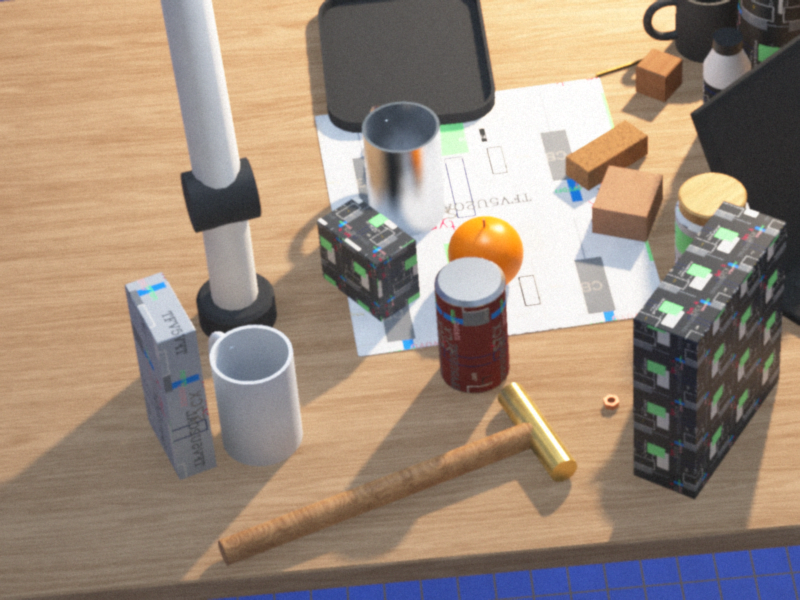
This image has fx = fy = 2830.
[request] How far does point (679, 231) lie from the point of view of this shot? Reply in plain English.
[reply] The camera is 8.6 feet from point (679, 231).
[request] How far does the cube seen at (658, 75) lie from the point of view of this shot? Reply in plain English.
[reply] The camera is 9.6 feet from the cube seen at (658, 75).
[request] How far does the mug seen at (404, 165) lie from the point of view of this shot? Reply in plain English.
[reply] The camera is 9.0 feet from the mug seen at (404, 165).
